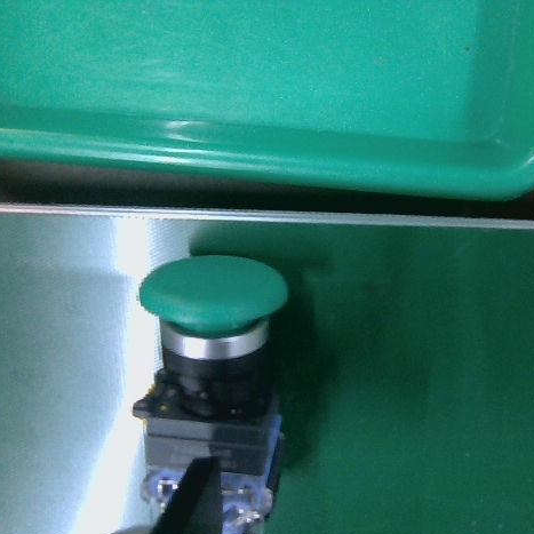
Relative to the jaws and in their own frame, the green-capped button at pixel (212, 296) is 45mm left, 55mm up and 18mm back.
